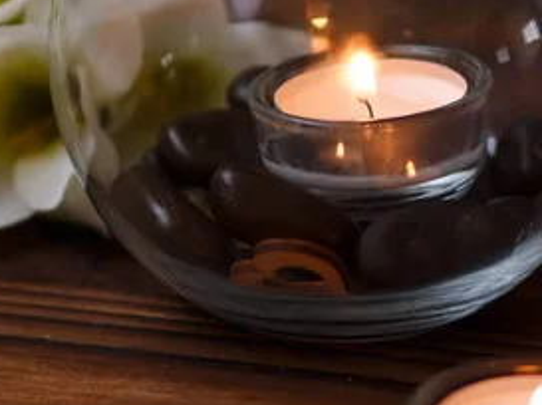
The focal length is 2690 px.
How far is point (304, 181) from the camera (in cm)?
52.4
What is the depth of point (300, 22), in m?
0.533
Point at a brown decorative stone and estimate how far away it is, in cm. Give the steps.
Position in the image: (435, 243)
Edges: (358, 261), (523, 221)
Apparent size = √((523 − 358)² + (261 − 221)²) = 170 px
Real size ≈ 3.2 cm
Distance from the camera = focal length × real size ÷ apparent size = 2690 × 3.2 ÷ 170 = 50.6 cm
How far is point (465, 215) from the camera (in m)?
0.511
